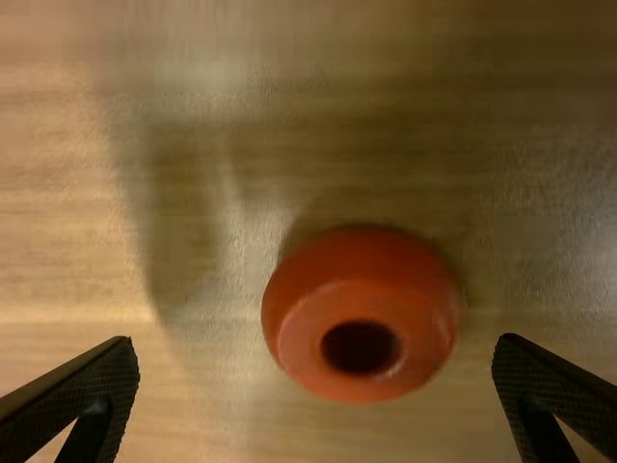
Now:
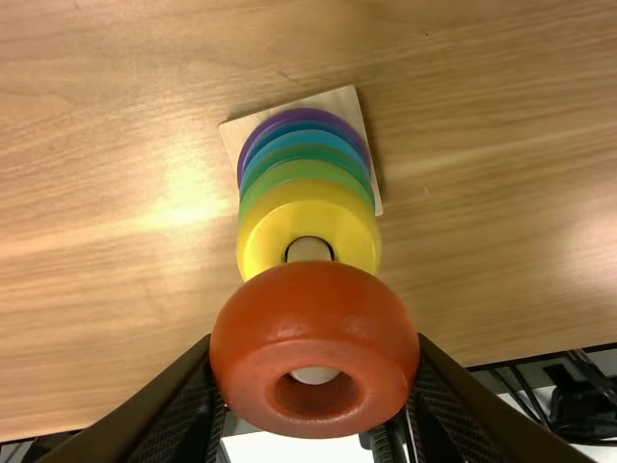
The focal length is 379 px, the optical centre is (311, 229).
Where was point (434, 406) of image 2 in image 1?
on the gripper
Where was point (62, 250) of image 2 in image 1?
out of view
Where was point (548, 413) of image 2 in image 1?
out of view
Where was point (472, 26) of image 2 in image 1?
out of view
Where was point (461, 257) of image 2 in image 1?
out of view
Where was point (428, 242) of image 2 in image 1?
out of view
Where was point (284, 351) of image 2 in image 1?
moved
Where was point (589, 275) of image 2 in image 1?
out of view
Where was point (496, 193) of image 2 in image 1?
out of view
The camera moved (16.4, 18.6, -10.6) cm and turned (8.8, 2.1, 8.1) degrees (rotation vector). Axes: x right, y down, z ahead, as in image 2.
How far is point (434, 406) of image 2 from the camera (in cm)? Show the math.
Same point in image 1: it moves with the camera, so can't triangulate
Depth by eye ≈ 6.1 cm
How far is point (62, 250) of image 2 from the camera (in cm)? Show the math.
Same point in image 1: out of view, so can't triangulate
Depth by eye ≈ 27.0 cm
